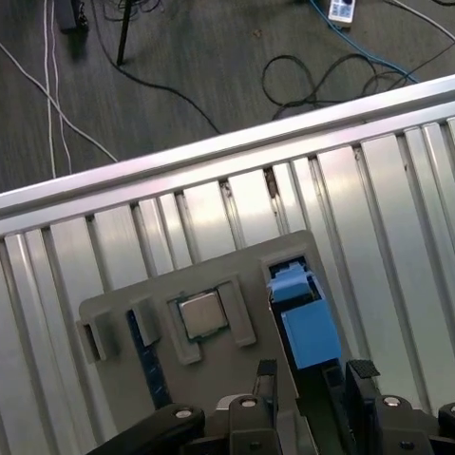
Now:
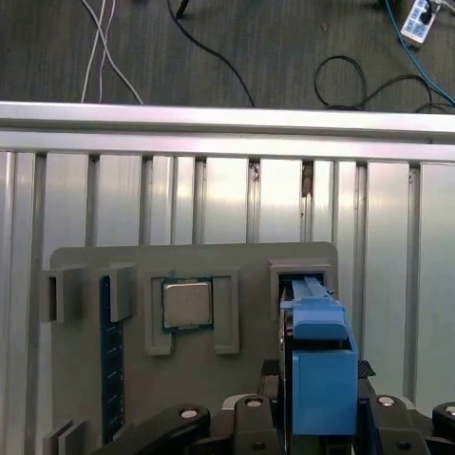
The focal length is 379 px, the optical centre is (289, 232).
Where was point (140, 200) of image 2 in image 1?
[138, 241]
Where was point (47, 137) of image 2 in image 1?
[46, 212]
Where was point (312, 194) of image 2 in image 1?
[279, 193]
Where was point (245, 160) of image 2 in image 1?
[215, 182]
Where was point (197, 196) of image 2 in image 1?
[184, 224]
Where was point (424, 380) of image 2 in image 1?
[416, 319]
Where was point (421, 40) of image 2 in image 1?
[349, 19]
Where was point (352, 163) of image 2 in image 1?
[305, 159]
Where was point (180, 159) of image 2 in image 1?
[161, 197]
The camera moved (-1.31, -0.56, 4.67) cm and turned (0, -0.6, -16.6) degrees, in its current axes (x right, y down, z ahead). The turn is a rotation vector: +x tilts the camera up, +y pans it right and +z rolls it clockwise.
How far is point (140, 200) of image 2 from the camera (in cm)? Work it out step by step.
Match in image 1: (138, 241)
Lens distortion: small
Without the rotation = (138, 241) rotated by (0, 0.6, 16.6) degrees = (146, 198)
Disparity in x = 146 - 140 = 6 px, too small to triangulate
Depth ≈ 28.0 cm
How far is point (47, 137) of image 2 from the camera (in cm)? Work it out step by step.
Match in image 1: (46, 212)
Lens distortion: small
Without the rotation = (46, 212) rotated by (0, 0.6, 16.6) degrees = (67, 145)
Disparity in x = 67 - 47 = 20 px
Pixels from centre = 67 - 289 = -222 px
Depth = (focal length × move right - pixels from centre × move ahead) / disparity = (379 × (-1.31) - (-222) × 4.67) / 20 = (-496.49 - (-1036.74)) / 20 = 540.25 / 20 = 27.0 cm
